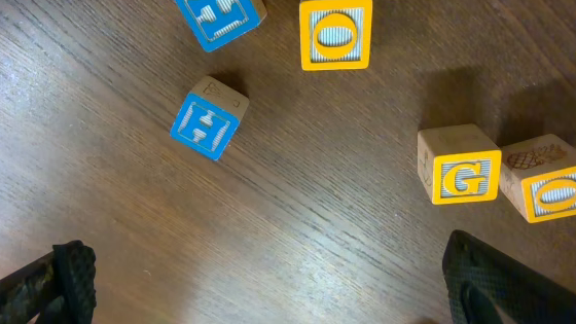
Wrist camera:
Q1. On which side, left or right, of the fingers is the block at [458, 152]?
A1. right

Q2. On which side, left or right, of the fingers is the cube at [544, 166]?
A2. right

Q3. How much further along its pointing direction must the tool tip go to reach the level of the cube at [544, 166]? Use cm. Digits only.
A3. 7.1

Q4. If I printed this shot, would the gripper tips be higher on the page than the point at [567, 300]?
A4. yes

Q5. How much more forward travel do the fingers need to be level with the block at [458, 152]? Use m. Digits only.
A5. 0.073

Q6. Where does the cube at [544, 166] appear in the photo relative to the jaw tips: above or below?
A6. above

